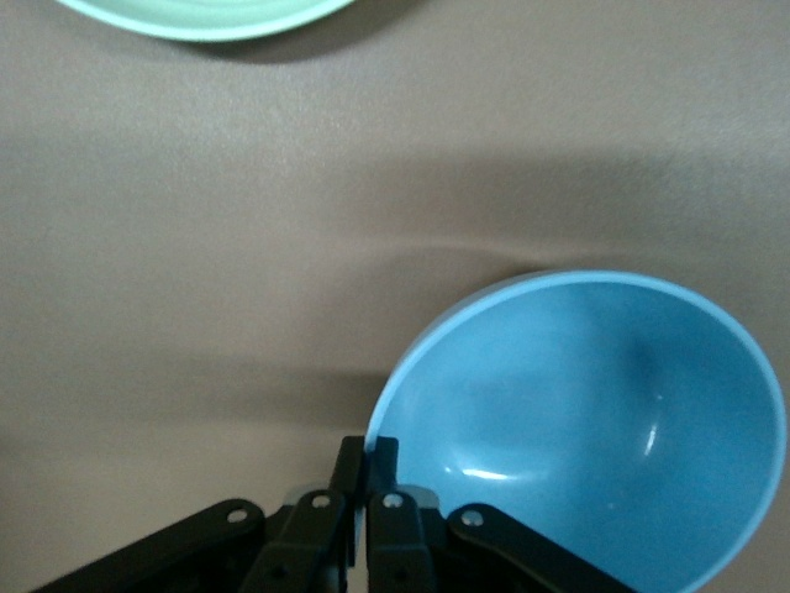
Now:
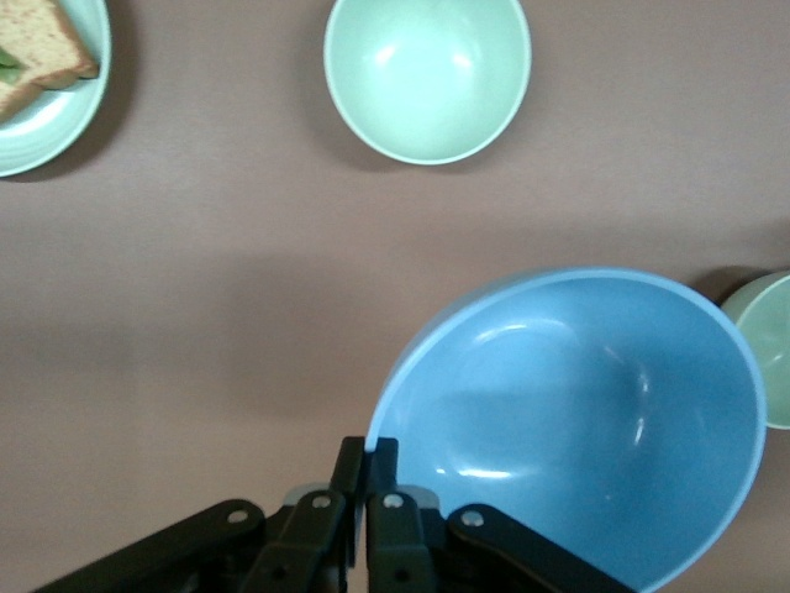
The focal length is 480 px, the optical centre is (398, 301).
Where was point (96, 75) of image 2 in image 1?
out of view
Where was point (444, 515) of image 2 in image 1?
moved
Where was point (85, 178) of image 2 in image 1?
[399, 55]
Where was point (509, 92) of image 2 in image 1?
out of view
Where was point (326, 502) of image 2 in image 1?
on the gripper
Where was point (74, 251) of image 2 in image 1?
[356, 213]
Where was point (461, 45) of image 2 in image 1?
out of view
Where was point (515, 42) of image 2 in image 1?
out of view
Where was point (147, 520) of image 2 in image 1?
out of view
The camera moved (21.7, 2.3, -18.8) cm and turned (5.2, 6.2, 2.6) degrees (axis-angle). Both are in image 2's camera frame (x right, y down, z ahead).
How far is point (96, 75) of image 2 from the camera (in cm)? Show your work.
Same point in image 1: out of view, so can't triangulate
Depth by eye ≈ 33.7 cm
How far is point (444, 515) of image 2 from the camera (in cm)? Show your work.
Same point in image 1: it moved, so can't triangulate
Depth by eye ≈ 19.5 cm
